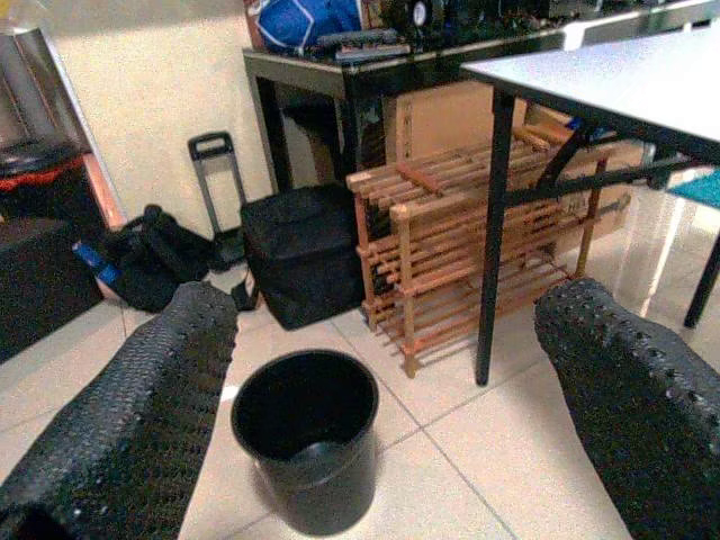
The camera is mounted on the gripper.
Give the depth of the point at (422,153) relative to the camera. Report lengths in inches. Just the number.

43.5

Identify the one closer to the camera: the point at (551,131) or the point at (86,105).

point at (551,131)

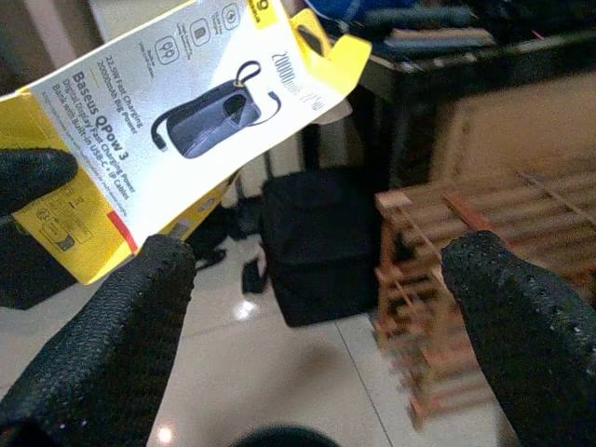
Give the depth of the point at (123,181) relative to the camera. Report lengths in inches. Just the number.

7.4

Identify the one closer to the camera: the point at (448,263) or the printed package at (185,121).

point at (448,263)

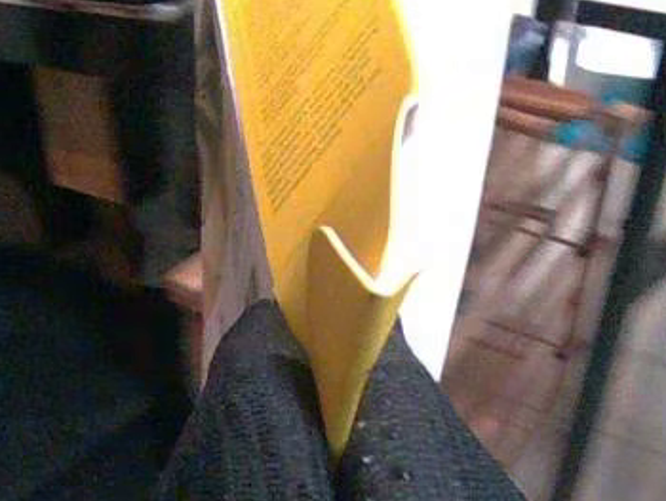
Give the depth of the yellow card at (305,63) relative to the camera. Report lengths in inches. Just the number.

4.0

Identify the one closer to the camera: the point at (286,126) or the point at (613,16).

point at (286,126)

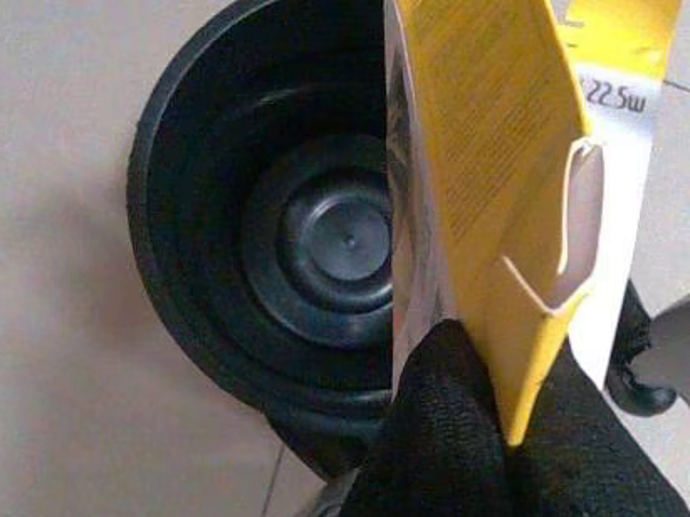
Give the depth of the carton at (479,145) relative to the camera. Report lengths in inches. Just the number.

3.9

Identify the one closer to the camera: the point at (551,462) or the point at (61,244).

point at (551,462)

